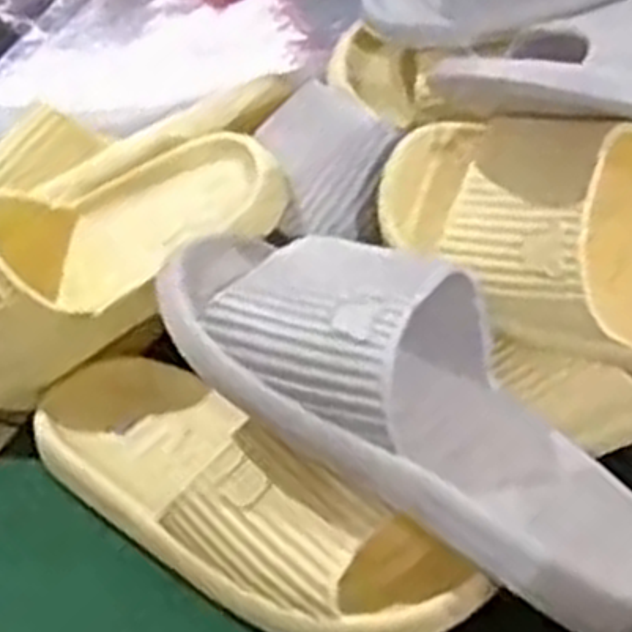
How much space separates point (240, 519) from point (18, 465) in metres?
0.163

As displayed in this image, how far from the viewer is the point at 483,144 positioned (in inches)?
24.81

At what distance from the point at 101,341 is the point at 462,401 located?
19.3 cm

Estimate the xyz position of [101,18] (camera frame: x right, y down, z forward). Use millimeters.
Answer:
(-179, -250, 1062)

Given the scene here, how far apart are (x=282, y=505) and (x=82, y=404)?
170 mm

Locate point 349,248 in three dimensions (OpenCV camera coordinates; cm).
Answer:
(1.6, -3.2, 58.7)

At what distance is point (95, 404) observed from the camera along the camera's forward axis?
0.673 m

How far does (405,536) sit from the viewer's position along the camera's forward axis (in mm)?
531

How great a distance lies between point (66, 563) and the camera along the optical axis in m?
0.599

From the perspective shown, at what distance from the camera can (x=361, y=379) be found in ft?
1.705

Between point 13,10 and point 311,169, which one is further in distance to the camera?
point 13,10

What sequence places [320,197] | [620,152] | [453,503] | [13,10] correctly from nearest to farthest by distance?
1. [453,503]
2. [620,152]
3. [320,197]
4. [13,10]

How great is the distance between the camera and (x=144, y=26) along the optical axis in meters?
1.085

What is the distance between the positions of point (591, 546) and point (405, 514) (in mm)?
78

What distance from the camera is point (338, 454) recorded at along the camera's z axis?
0.525 metres

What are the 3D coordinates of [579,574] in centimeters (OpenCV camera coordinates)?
(10.5, 10.4, 49.9)

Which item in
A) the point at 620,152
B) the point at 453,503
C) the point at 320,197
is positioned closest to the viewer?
the point at 453,503

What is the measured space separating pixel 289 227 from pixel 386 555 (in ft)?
0.658

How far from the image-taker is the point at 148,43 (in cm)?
105.1

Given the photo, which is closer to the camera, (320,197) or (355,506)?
(355,506)

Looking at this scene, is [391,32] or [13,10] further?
[13,10]

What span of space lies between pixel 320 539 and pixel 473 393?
10.1 cm

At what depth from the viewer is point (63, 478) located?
2.099 ft
